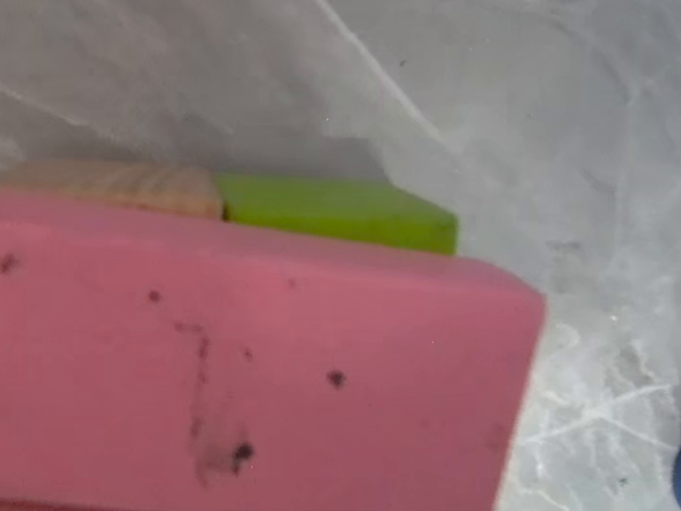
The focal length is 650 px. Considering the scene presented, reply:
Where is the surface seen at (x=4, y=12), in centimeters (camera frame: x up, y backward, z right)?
(4.0, -10.3, -5.9)

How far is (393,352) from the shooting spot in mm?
71

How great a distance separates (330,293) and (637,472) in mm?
119

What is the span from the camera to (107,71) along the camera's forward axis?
0.110 metres

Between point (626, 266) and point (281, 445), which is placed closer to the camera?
point (281, 445)

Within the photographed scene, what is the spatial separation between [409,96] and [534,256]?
0.133 ft

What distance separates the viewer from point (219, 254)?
2.53 inches

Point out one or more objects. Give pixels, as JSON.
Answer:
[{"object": "lime-green bar", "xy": [336, 216]}, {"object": "tan bar", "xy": [113, 187]}]

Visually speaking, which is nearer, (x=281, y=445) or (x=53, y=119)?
(x=281, y=445)

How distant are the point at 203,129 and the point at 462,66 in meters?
0.050

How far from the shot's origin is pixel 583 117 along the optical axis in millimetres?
137

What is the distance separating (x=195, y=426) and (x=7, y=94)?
0.073 meters

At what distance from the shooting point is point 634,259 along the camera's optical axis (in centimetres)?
14.7

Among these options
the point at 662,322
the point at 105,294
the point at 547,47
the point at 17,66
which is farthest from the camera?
the point at 662,322

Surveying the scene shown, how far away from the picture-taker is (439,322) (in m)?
0.072

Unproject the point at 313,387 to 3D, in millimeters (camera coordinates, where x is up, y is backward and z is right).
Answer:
(-13, -70, -4)

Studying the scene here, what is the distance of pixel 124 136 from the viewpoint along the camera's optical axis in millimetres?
114

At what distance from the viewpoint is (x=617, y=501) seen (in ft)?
0.528
